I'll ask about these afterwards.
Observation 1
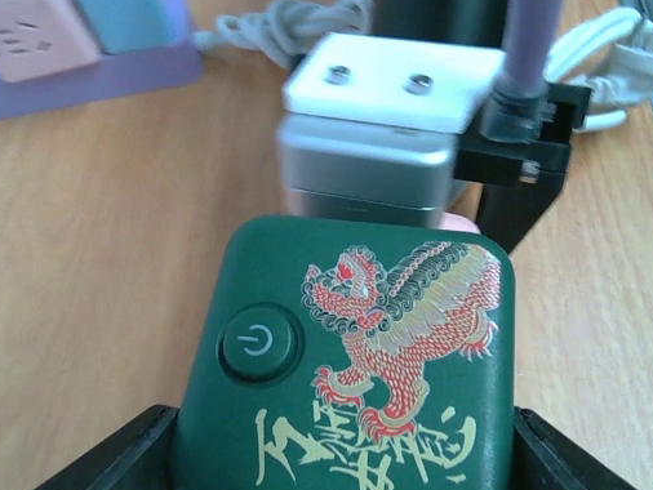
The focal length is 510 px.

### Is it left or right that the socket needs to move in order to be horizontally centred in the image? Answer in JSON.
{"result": "right"}

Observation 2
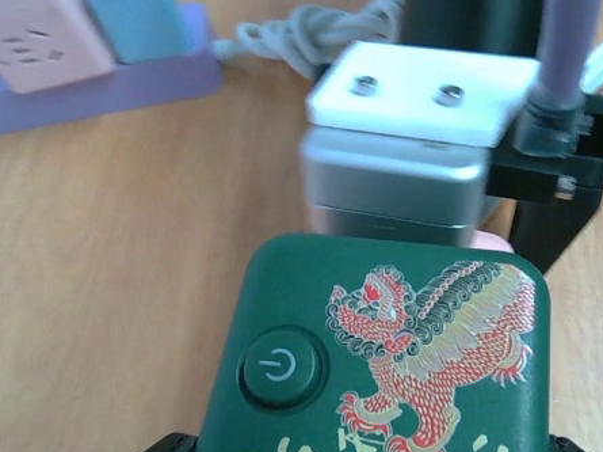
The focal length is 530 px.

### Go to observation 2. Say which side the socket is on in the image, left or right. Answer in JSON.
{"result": "left"}

